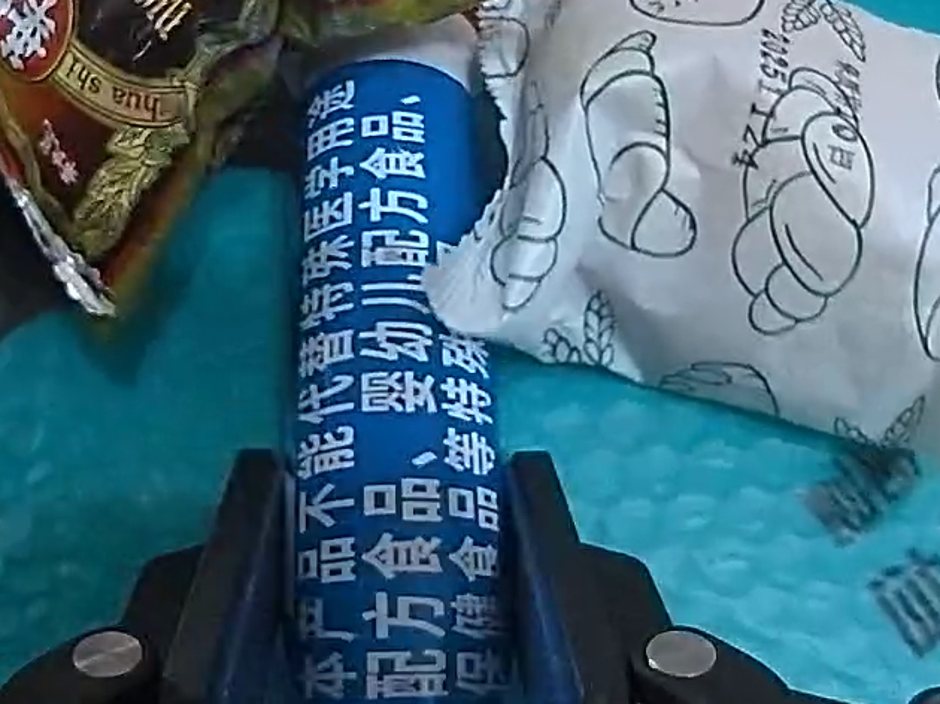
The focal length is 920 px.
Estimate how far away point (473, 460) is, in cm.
10.5
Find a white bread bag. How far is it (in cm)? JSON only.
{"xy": [773, 172], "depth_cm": 10.8}
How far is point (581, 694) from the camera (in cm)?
7.2
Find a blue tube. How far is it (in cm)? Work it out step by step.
Location: (400, 485)
Edge pixels: (291, 558), (503, 557)
Apparent span = sqrt((503 - 291)^2 + (558 - 557)^2) = 212 px
True span ≈ 2.4 cm
Distance = focal length * true span / apparent span = 920 * 2.4 / 212 = 10.4 cm
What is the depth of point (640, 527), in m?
0.124
